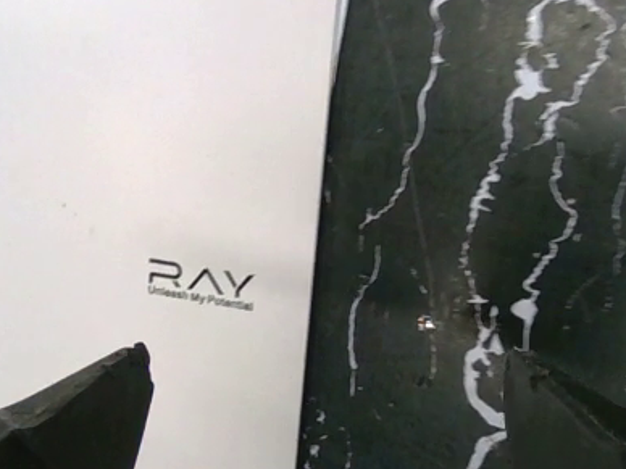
the depth at the point at (612,190)? Reply in plain English.
=> The point at (612,190) sits 7.9 inches from the camera.
Distance of the point at (158,249) from camera < 17 inches?
=> Yes.
What distance is the point at (333,300) from the camera at? Reply in plain English.
=> The estimated depth of the point at (333,300) from the camera is 9.4 inches.
What's the distance to the point at (237,239) from the camera position? Reply in plain English.
=> The camera's distance to the point at (237,239) comes out to 9.6 inches.
For the point at (207,365) and the point at (562,244), which is farther from the camera? Reply in plain English.
=> Comparing how far the point at (207,365) and the point at (562,244) are from the camera, the farther is the point at (207,365).
Let me know the depth of the point at (239,460). Reply in plain English.
=> The range from the camera to the point at (239,460) is 10.2 inches.
Compute the norm of the vector from the point at (237,239) to the point at (333,300). Reply in plain English.
=> The point at (333,300) lies at a distance from the point at (237,239) of about 1.5 inches.
